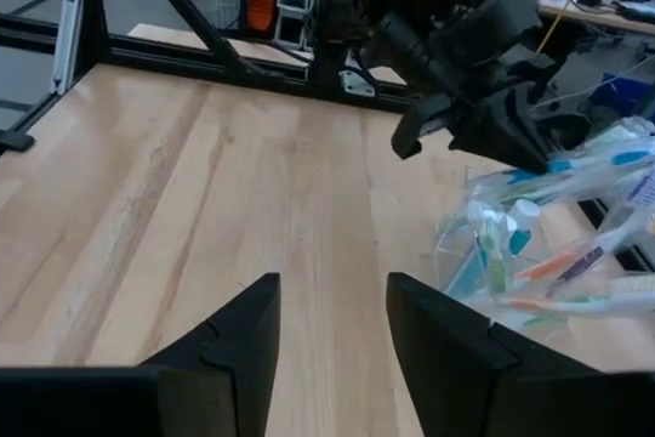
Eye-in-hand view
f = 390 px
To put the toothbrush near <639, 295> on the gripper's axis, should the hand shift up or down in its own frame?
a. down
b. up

a.

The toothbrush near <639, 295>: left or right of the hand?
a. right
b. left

a.

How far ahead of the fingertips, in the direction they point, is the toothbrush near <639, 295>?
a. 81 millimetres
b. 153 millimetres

a.

